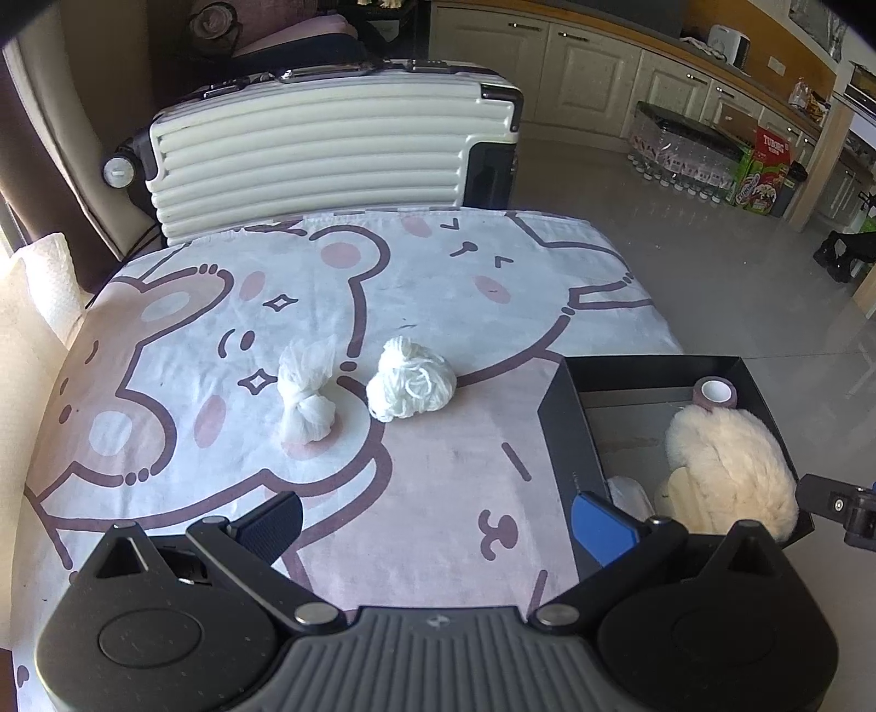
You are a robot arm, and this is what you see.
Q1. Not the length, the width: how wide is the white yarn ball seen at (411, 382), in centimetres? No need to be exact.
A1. I'd estimate 6 centimetres.

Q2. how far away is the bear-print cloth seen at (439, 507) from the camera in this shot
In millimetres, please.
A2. The bear-print cloth seen at (439, 507) sits about 283 millimetres away.

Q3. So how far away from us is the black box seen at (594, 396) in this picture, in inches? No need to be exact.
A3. It's roughly 13 inches from the lens.

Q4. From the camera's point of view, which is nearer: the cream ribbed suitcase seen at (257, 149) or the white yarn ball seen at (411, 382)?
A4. The white yarn ball is closer.

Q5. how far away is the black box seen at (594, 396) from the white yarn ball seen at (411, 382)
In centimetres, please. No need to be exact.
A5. Roughly 16 centimetres.

